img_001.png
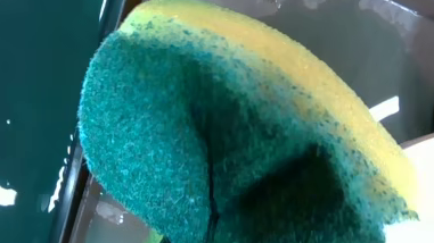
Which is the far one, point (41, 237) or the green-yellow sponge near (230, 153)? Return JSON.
{"estimate": "point (41, 237)"}
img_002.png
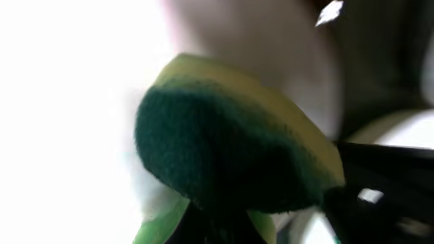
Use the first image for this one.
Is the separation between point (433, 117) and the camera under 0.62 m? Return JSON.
{"estimate": true}
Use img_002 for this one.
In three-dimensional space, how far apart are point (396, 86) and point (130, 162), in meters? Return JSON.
{"estimate_m": 0.174}
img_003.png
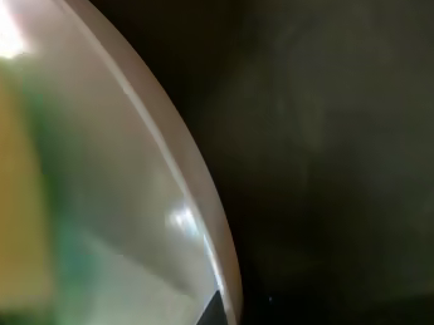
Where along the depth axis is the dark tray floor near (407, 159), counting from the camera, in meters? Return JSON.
{"estimate_m": 0.072}
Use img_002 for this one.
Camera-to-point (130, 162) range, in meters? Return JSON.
{"estimate_m": 0.104}
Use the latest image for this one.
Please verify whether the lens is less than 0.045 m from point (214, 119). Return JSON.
{"estimate": false}
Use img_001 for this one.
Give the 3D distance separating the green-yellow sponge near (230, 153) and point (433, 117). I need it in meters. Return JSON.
{"estimate_m": 0.296}
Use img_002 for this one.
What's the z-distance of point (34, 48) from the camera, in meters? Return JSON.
{"estimate_m": 0.069}
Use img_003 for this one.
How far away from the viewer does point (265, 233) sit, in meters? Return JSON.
{"estimate_m": 0.091}
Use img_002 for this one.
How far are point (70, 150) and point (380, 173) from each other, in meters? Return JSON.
{"estimate_m": 0.125}
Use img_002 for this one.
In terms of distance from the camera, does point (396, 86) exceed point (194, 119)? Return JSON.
{"estimate": true}
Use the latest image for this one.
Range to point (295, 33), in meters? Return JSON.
{"estimate_m": 0.074}
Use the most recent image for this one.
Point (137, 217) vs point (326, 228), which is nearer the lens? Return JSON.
{"estimate": "point (326, 228)"}
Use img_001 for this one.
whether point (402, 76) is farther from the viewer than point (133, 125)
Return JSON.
{"estimate": true}
